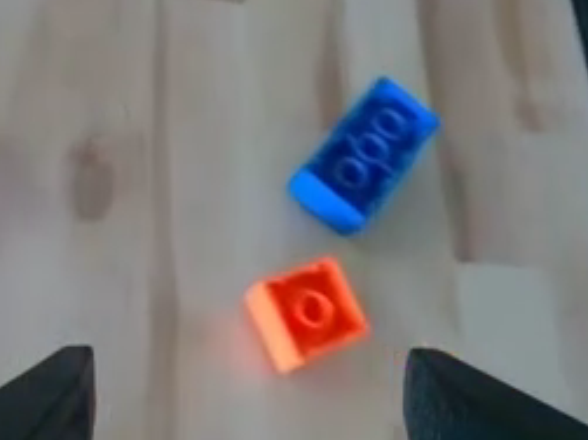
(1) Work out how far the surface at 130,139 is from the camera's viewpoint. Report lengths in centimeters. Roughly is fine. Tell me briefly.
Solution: The depth of the surface at 130,139 is 31 centimeters.
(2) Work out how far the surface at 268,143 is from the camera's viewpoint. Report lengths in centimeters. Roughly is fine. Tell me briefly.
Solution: The depth of the surface at 268,143 is 33 centimeters.
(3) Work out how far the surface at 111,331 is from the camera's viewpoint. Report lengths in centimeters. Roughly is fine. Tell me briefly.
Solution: The depth of the surface at 111,331 is 27 centimeters.
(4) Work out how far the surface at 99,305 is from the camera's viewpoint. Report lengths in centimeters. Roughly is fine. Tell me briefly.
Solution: The depth of the surface at 99,305 is 28 centimeters.
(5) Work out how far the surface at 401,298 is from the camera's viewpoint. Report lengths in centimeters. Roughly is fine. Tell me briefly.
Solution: The depth of the surface at 401,298 is 32 centimeters.
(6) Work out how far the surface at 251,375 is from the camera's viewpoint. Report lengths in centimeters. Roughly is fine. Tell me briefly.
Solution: The depth of the surface at 251,375 is 29 centimeters.
